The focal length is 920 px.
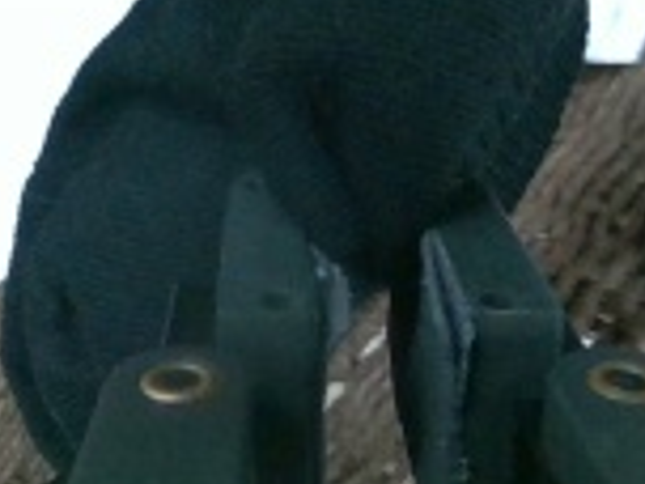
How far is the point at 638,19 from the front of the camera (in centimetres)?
23.5

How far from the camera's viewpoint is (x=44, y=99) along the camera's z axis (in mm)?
241

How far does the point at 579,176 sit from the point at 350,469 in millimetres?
92

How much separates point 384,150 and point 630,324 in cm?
9.7

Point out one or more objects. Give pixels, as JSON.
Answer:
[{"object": "black sock", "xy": [384, 27]}]

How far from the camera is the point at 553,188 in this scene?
23.3 cm

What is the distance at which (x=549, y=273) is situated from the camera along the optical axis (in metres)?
0.207

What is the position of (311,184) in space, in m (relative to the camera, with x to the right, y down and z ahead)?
(-0.001, -0.006, 0.092)

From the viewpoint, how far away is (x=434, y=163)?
0.301 feet

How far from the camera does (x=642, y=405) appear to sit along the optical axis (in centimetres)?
7.1

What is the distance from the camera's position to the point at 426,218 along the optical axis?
9.4 centimetres

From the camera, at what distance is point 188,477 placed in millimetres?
62

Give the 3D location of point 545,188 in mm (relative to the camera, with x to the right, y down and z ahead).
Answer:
(56, -14, 236)
